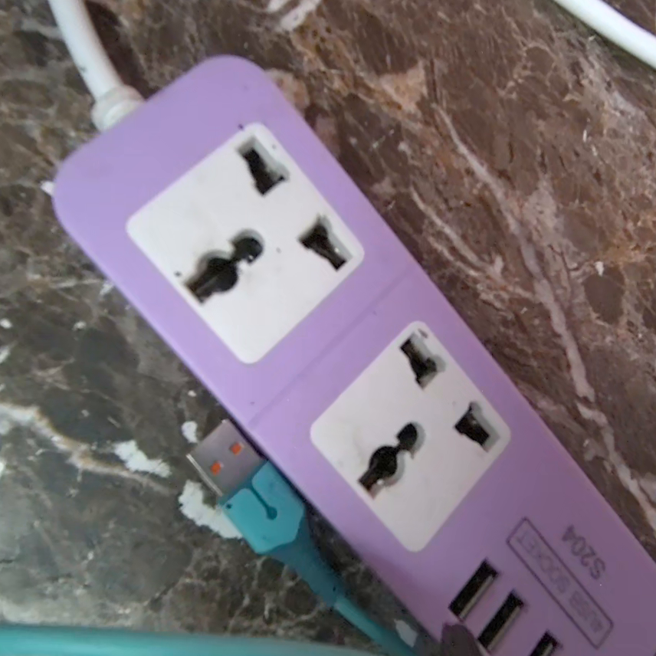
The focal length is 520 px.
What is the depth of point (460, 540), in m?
0.110
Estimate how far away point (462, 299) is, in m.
0.149
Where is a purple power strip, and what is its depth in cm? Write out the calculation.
Position in the image: (534, 529)
Edge pixels: (296, 486), (470, 331)
Size in the image = sqrt((470 - 296)**2 + (486 - 331)**2) = 233 px
Physical size ~ 4.8 cm
Distance = focal length * physical size / size in the image = 520 * 4.8 / 233 = 10.7 cm
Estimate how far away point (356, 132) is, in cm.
14.3
